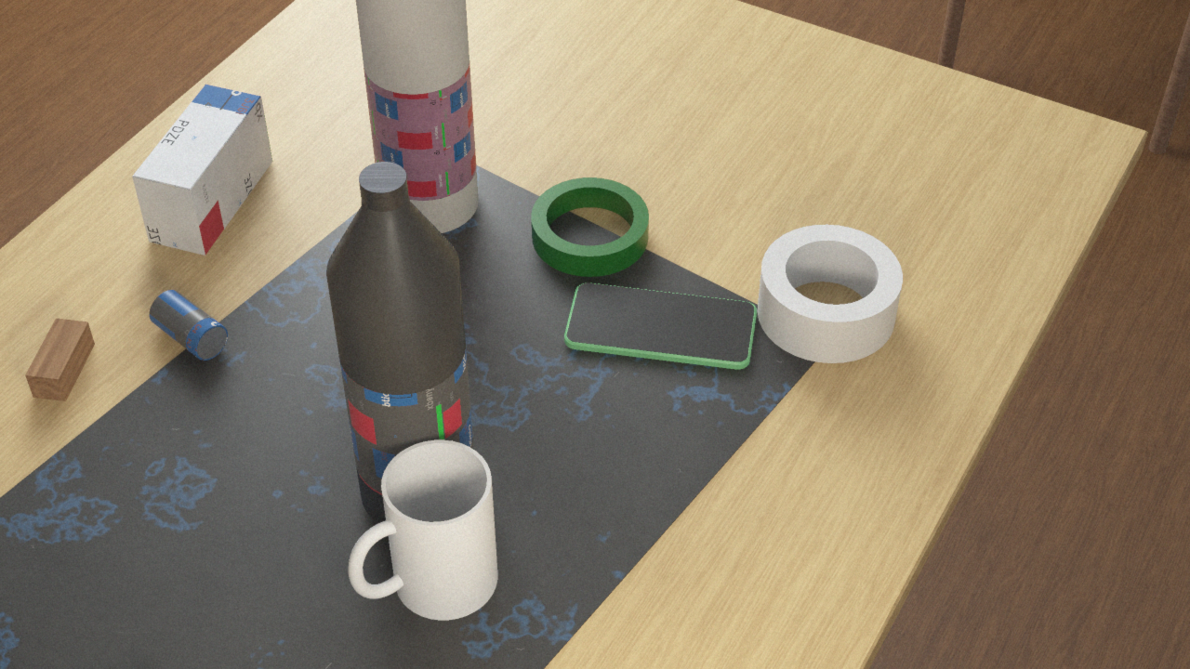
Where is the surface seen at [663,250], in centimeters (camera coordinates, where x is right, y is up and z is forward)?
(6.0, 7.3, 147.5)

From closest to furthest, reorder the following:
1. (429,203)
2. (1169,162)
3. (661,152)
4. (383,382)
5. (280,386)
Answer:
1. (383,382)
2. (280,386)
3. (429,203)
4. (661,152)
5. (1169,162)

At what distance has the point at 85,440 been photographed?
132.1 cm

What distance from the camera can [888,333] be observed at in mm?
1390

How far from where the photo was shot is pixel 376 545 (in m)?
1.25

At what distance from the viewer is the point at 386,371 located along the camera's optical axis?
1.13m

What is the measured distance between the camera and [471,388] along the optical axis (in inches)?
53.55

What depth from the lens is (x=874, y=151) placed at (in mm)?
1569

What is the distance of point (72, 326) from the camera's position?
1.37 meters

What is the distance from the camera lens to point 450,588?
1.18 metres

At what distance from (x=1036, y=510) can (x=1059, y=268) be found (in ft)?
2.87

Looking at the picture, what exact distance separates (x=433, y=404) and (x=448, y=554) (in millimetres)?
103

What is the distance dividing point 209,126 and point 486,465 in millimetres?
486

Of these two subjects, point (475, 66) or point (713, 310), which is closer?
point (713, 310)

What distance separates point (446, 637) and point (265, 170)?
542mm

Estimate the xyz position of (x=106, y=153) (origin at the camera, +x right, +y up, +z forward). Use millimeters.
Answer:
(-800, 296, 2772)

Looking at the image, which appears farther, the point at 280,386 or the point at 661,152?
the point at 661,152
